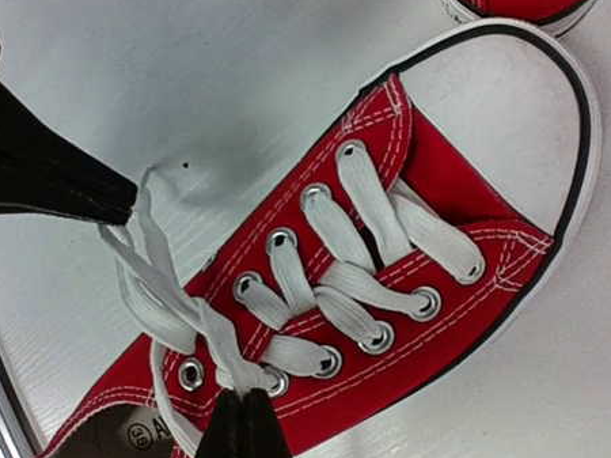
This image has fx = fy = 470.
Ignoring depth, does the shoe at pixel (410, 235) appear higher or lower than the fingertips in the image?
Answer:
higher
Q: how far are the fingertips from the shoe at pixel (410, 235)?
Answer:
6cm
